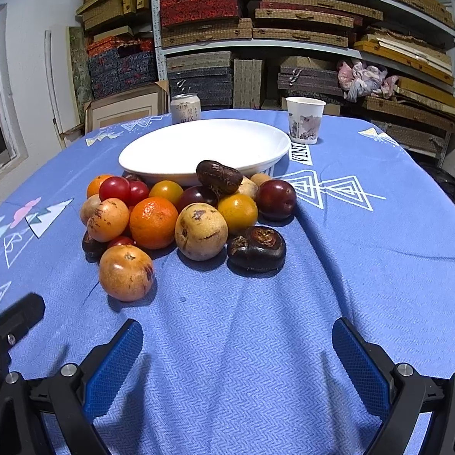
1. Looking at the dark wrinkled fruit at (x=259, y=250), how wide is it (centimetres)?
4.4 centimetres
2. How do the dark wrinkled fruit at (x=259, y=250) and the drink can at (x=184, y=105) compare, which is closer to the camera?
the dark wrinkled fruit
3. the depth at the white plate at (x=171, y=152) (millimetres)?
359 millimetres
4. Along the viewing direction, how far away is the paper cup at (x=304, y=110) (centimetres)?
34.2 centimetres
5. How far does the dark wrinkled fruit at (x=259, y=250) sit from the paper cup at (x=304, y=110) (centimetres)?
31.3 centimetres
